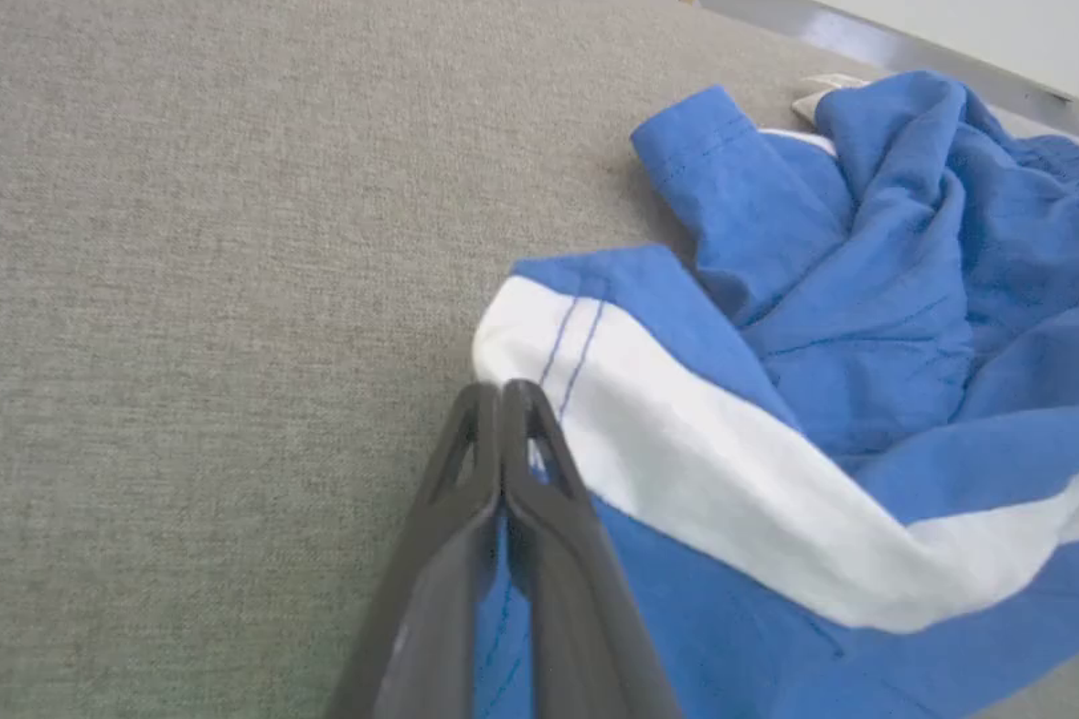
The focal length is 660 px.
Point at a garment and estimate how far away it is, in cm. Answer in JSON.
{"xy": [836, 503], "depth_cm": 13.4}
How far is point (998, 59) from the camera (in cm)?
116.2
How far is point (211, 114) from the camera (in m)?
0.188
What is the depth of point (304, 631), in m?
0.136
